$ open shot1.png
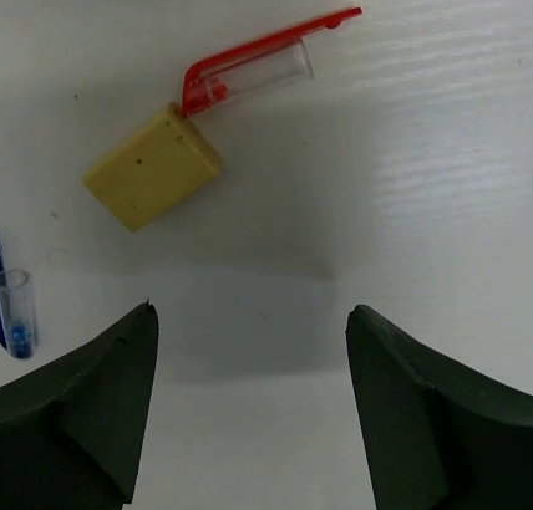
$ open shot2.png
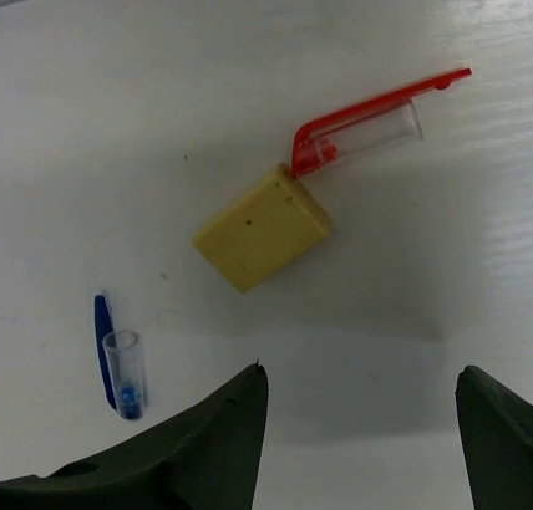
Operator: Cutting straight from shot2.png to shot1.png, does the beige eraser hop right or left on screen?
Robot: left
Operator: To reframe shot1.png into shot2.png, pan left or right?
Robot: left
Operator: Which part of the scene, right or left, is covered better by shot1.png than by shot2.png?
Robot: right
